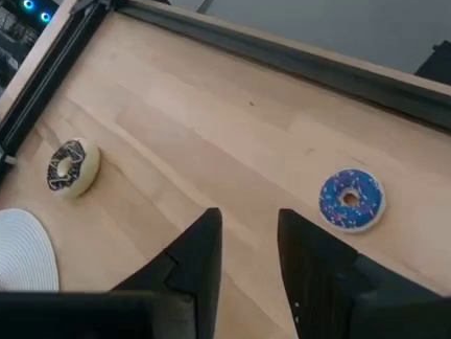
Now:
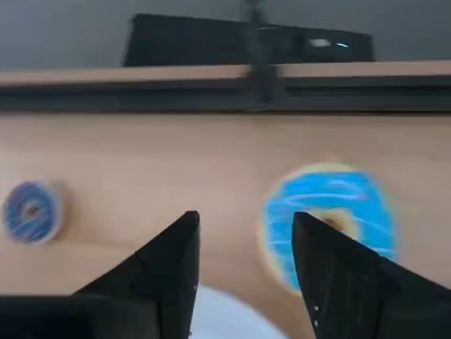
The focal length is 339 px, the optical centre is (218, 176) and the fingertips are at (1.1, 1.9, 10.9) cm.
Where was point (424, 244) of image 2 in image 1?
out of view
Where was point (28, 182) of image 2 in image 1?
[358, 172]
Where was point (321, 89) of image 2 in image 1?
out of view
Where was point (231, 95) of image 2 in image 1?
out of view
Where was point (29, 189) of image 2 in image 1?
[356, 178]
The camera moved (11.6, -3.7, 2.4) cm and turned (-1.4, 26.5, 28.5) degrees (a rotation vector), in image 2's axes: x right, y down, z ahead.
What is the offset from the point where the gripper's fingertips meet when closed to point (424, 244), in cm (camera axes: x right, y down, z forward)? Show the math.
In image 1: out of view, so can't triangulate
Depth by eye ≈ 20.4 cm
Right of the camera ≈ 12.6 cm
Down from the camera ≈ 4.1 cm
From the fingertips = (right, down, depth) − fingertips = (12.6, 4.1, 20.4) − (1.1, 1.9, 10.9) = (11.5, 2.2, 9.5) cm
Between the fingers? no
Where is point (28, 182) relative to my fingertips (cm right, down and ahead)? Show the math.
In image 1: (358, 172)
Lens distortion: small
With the camera's turn undone = (358, 172) rotated by (1.4, -26.5, -28.5) degrees = (181, 140)
Parallax in x = 181 − 28 = 153 px
Pixels from centre = 181 − 218 = -37 px
Depth = (focal length × move right − pixels from centre × move ahead) ÷ parallax = (339 × 11.6 − (-37) × 2.4) ÷ 153 = (3932.4 − (-88.8)) ÷ 153 = 4021.2 ÷ 153 = 26.3 cm
Right of the camera = (x − centre x) × depth ÷ focal length = (28 − 218) × 26.3 ÷ 339 = -14.7 cm
Down from the camera = (y − centre y) × depth ÷ focal length = (182 − 176) × 26.3 ÷ 339 = 0.5 cm
From the fingertips = (right, down, depth) − fingertips = (-14.7, 0.5, 26.3) − (1.1, 1.9, 10.9) = (-15.8, -1.4, 15.4) cm
Between the fingers? no
